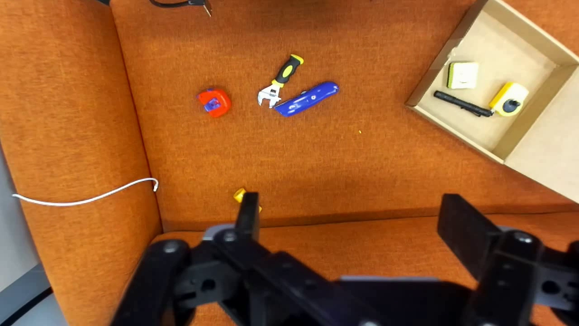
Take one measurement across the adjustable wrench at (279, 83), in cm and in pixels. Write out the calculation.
Real size ≈ 10.9 cm
Opposite edges: (267, 98), (302, 58)
Apparent size = √((302 − 267)² + (98 − 58)²) = 53 px
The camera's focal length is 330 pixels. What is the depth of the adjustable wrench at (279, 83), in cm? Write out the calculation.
Distance from the camera = focal length × real size ÷ apparent size = 330 × 10.9 ÷ 53 = 67.9 cm
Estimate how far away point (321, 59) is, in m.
0.692
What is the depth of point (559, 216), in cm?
78.0
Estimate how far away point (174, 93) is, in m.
0.702
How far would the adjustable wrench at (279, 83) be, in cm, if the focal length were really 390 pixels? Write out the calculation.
Distance from the camera = focal length × real size ÷ apparent size = 390 × 10.9 ÷ 53 = 80.2 cm
